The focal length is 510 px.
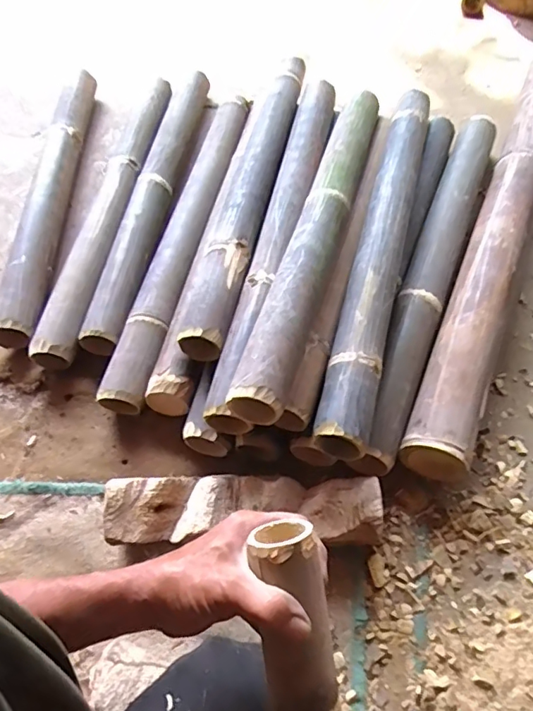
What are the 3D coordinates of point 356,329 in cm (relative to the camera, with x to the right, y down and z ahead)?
(10.4, -3.0, 58.3)

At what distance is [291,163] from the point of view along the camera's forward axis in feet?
2.54

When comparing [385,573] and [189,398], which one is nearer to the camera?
[385,573]

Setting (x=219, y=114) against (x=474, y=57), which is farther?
(x=474, y=57)

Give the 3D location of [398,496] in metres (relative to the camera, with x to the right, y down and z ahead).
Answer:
(0.153, 0.164, 0.587)

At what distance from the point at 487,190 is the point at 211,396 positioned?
0.58 metres

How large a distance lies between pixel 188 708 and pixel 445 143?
882 mm

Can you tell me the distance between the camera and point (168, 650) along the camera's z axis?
0.53 m

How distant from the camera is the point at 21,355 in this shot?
722 millimetres

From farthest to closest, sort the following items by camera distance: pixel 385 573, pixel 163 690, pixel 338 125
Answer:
pixel 338 125, pixel 385 573, pixel 163 690

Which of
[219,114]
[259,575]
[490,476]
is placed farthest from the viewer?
[219,114]

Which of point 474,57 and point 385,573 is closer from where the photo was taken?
point 385,573

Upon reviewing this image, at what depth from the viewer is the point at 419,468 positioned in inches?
22.89

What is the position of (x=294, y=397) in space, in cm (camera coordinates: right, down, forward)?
(3.1, 4.6, 55.6)

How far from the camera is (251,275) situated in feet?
2.16

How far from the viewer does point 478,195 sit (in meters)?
0.82

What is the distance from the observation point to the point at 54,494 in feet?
2.04

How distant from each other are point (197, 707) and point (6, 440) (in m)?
0.41

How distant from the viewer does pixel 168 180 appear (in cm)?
87.3

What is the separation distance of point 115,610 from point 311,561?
144 millimetres

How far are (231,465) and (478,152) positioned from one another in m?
0.64

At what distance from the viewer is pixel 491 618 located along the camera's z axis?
52.5 centimetres

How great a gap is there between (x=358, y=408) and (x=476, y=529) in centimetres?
20.4
